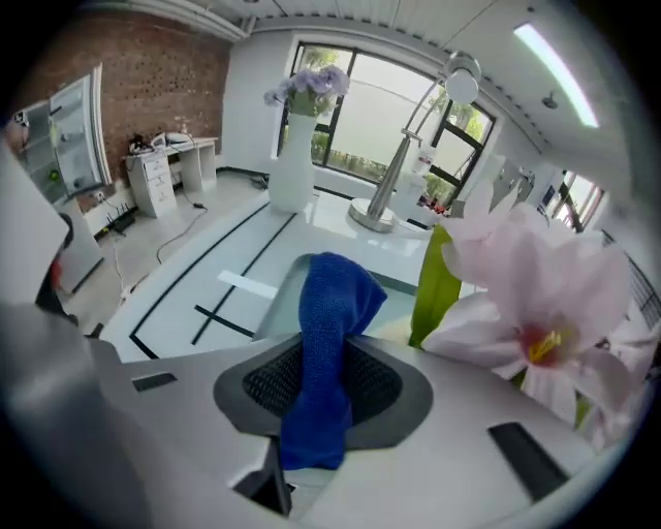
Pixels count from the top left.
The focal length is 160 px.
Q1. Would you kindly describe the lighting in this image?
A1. Bright, with daylight and a ceiling light

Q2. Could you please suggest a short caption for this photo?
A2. Blue cloth in a bright room

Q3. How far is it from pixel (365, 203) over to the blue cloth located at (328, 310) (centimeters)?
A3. 42.7 cm

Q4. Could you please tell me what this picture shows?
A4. A fisheye view of a bright room shows a blue cloth in front of a white table with a vase of purple flowers and a silver lamp, with large pink flowers on the right and a brick wall and windows behind.

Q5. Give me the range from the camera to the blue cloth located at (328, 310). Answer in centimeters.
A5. 9.1 cm

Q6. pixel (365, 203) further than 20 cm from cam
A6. yes

